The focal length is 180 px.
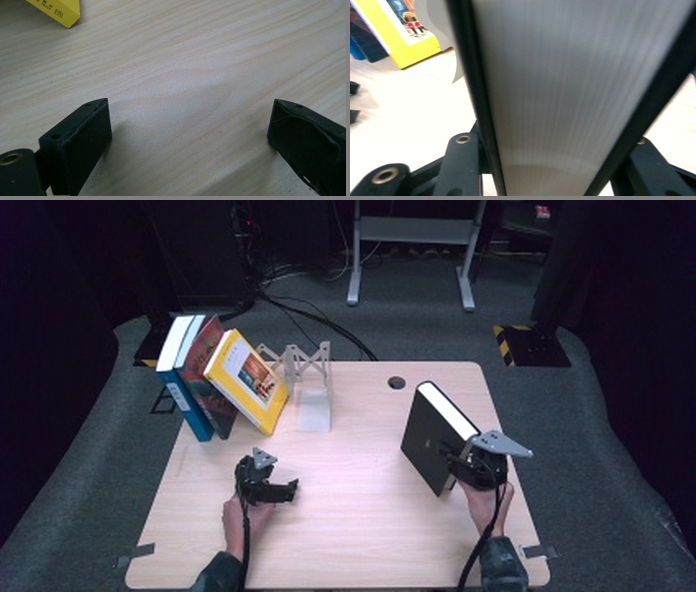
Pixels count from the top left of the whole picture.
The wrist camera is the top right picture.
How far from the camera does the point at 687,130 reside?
0.834 feet

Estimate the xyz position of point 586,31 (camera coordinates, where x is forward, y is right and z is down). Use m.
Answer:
(0.039, 0.014, -0.015)

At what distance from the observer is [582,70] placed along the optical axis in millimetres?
44

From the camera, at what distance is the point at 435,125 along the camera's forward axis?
27.5 centimetres

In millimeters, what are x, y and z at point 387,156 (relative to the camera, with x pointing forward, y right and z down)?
(235, -180, 79)

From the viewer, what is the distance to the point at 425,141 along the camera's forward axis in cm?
25.4

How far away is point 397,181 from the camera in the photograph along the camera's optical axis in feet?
0.182

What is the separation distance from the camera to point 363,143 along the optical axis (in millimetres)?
252

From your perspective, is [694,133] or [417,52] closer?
[694,133]

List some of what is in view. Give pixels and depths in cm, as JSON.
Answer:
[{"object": "black book", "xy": [562, 94], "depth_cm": 4.8}]

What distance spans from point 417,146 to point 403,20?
1.024 feet

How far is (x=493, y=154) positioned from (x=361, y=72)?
496 millimetres

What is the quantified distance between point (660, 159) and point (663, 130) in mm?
247

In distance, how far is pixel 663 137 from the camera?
0.808ft

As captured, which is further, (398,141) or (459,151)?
(398,141)

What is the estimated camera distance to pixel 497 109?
0.180 feet

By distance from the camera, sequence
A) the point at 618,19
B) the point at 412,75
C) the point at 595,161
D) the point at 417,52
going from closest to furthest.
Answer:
1. the point at 618,19
2. the point at 595,161
3. the point at 412,75
4. the point at 417,52
